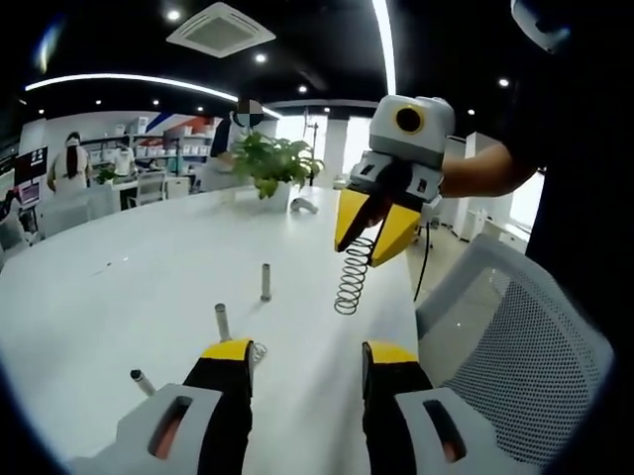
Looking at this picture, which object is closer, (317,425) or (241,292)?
(317,425)

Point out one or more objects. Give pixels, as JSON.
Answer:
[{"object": "coil", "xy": [349, 282]}]

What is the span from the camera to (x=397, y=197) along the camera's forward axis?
5.50 inches

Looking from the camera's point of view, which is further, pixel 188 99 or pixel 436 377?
pixel 188 99

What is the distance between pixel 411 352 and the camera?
0.710ft

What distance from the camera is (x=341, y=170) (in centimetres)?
522.1

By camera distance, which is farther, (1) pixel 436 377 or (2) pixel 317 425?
(1) pixel 436 377

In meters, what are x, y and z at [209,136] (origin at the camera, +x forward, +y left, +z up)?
(4.588, 2.794, 2.950)

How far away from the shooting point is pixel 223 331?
0.650 feet

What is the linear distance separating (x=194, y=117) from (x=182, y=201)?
199.82 inches

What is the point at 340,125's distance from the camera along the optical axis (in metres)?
4.909

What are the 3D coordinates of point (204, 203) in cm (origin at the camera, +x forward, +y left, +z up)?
(93.2, 54.2, 21.0)

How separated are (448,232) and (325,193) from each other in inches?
174.52

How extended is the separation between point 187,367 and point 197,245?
34.8 cm

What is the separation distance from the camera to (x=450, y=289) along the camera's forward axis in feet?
0.895

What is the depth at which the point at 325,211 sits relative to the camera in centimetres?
94.5

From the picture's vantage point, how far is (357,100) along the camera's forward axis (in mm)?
4191

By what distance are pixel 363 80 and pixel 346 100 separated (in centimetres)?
108.3
